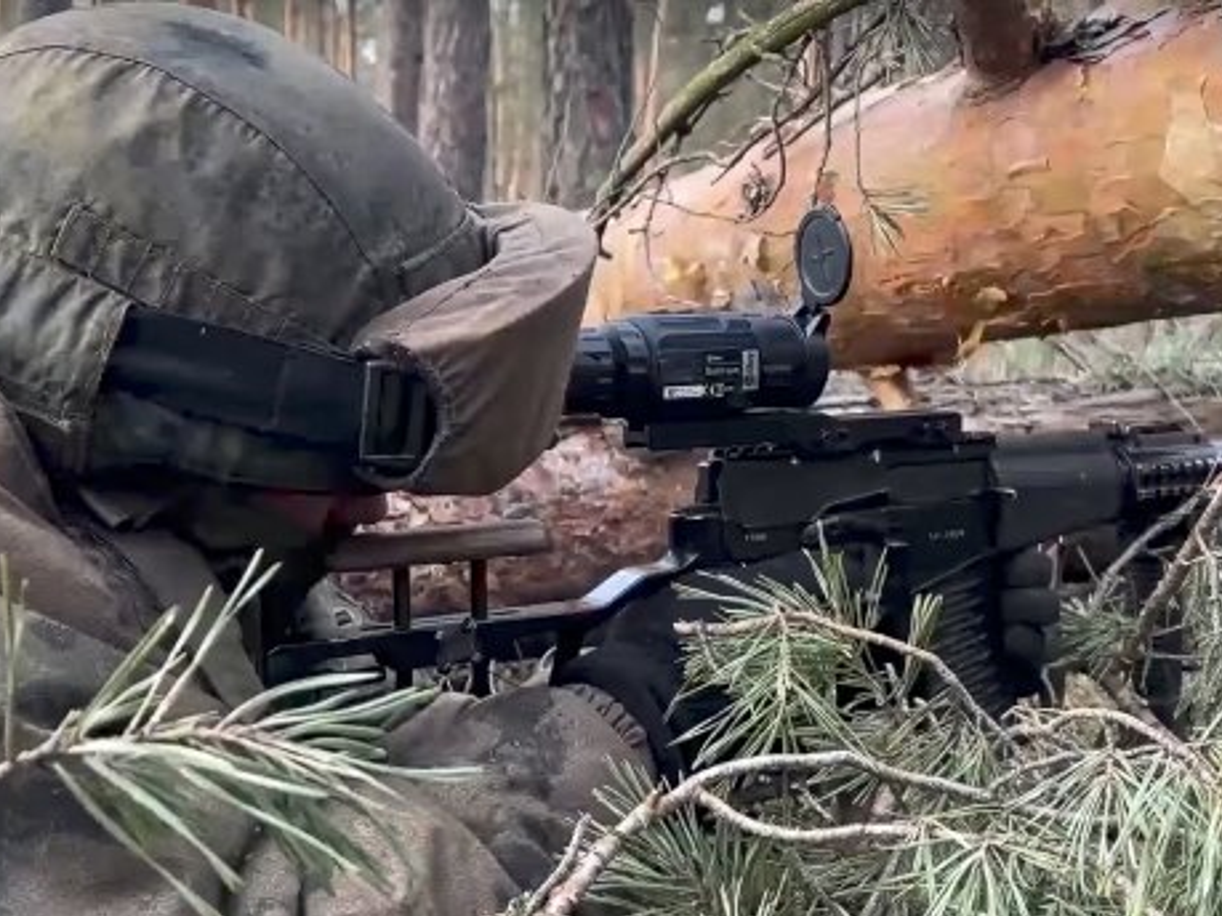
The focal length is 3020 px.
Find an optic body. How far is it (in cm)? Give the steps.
Pixel: (696, 368)
Opposite edges: (568, 382), (829, 360)
Apparent size = √((829 − 568)² + (382 − 360)²) = 262 px
Physical size ≈ 16.2 cm
Distance = focal length × physical size / apparent size = 3020 × 16.2 / 262 = 186.7 cm
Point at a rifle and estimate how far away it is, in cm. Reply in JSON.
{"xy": [794, 488], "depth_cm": 190.1}
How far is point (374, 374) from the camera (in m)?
1.64
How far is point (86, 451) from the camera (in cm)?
160.8
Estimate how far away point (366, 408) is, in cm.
164.8
